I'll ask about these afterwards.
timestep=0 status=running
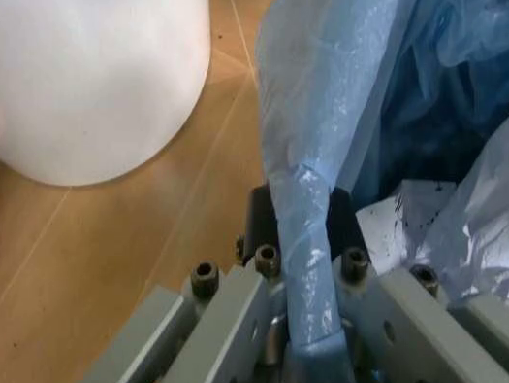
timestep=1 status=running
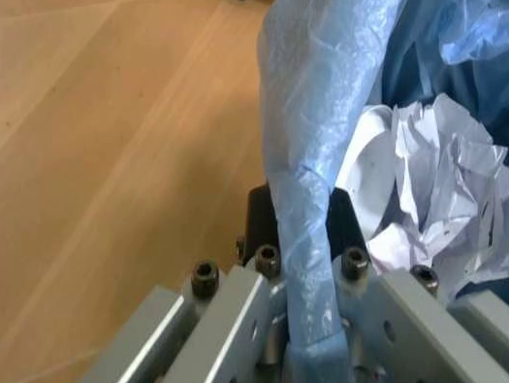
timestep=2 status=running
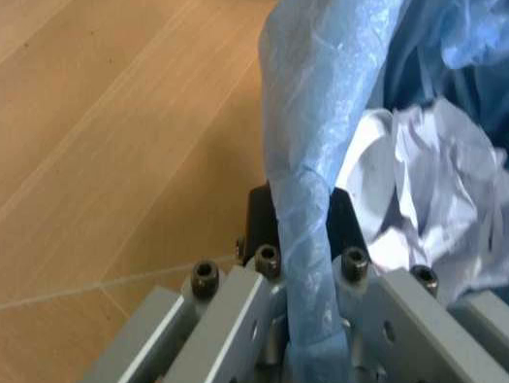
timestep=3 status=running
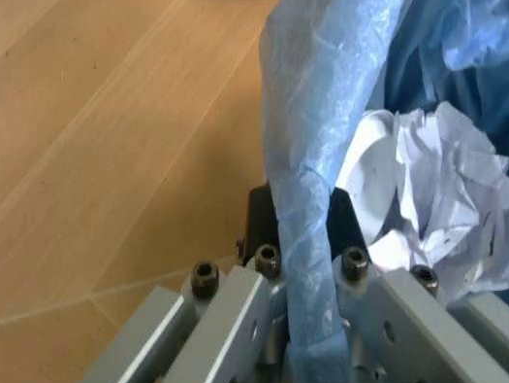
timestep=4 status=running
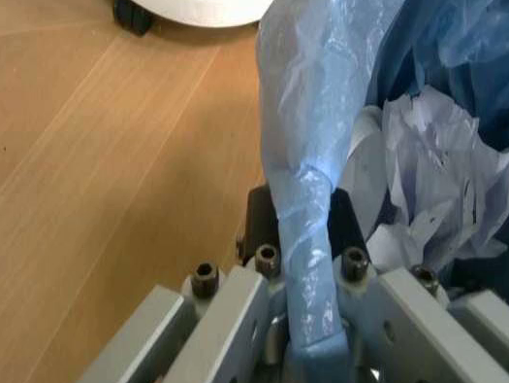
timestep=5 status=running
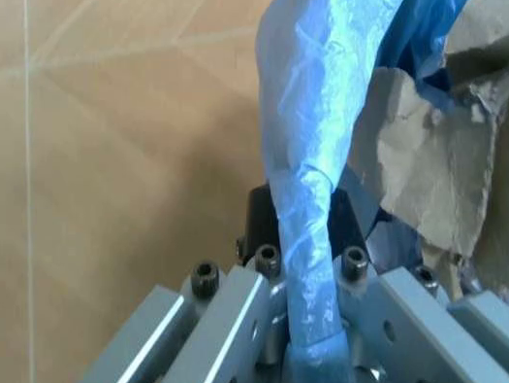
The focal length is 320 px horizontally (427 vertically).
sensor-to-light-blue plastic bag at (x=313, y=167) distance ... 10.7 cm
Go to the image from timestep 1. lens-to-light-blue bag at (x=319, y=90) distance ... 10.1 cm
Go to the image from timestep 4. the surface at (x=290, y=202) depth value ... 10.4 cm
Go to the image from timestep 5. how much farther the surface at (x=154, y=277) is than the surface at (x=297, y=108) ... 27.7 cm
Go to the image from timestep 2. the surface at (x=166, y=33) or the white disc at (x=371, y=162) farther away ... the surface at (x=166, y=33)
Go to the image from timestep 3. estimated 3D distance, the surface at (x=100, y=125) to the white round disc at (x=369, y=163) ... 38.4 cm
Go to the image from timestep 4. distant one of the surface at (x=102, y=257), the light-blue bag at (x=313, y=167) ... the surface at (x=102, y=257)
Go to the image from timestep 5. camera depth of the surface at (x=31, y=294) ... 36.5 cm
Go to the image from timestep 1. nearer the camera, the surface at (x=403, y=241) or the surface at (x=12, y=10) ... the surface at (x=403, y=241)
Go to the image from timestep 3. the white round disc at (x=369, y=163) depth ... 17.8 cm
